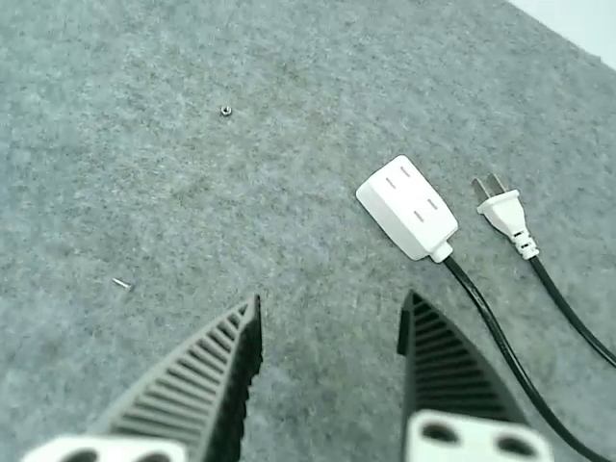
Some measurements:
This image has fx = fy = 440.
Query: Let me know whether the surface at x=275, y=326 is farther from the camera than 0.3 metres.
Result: no
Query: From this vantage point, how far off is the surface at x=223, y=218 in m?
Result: 0.185
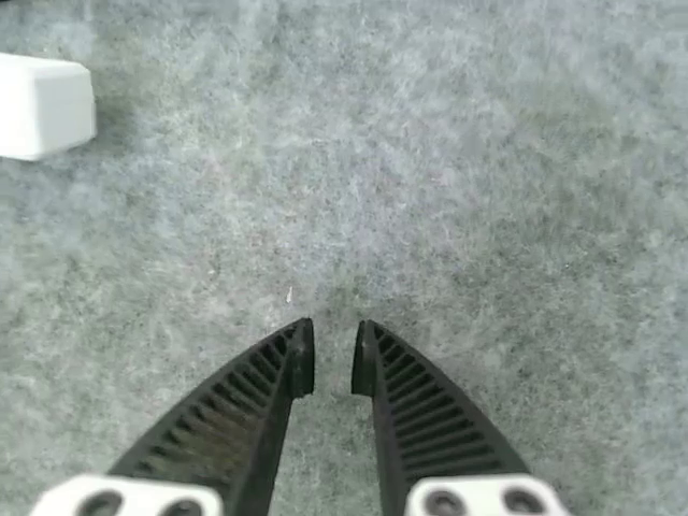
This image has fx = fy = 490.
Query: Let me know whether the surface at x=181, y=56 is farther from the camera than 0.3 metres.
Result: no
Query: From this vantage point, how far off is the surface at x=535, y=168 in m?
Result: 0.147
